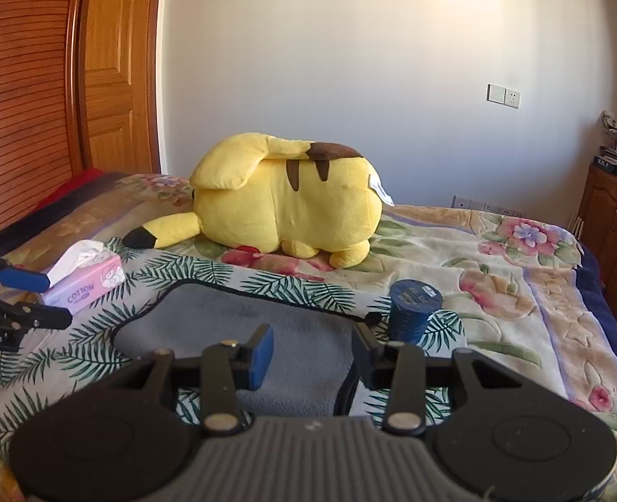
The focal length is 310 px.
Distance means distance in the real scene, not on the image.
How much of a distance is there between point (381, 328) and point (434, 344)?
0.251ft

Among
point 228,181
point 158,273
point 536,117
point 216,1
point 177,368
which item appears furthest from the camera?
point 216,1

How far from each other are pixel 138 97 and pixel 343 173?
5.231 ft

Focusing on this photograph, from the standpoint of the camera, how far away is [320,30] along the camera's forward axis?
49.19 inches

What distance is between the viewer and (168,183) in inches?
36.13

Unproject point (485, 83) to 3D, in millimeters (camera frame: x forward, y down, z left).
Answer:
(1142, -794, -831)

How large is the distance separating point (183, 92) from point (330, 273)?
1.62 m

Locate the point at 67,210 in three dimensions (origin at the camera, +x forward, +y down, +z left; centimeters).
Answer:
(66.2, -11.5, 65.9)

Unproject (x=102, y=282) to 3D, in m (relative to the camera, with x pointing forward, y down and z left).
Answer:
(0.417, 0.048, 0.328)

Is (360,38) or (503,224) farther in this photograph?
(360,38)

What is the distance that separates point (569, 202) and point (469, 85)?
82.6 cm

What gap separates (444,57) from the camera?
3.781 feet

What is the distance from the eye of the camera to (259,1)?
1229mm

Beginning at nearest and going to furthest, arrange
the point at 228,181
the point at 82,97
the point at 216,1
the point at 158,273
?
the point at 158,273 → the point at 228,181 → the point at 82,97 → the point at 216,1

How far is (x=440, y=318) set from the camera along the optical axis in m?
0.43

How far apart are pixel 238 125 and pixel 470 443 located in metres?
1.77

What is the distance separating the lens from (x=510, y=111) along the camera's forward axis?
1.16 meters

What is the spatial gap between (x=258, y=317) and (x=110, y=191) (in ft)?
2.29

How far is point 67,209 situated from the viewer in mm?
659

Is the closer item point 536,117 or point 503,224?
point 503,224

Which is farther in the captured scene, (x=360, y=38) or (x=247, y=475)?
(x=360, y=38)

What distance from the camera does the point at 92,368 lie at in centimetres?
29.7

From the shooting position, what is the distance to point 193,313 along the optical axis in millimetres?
402
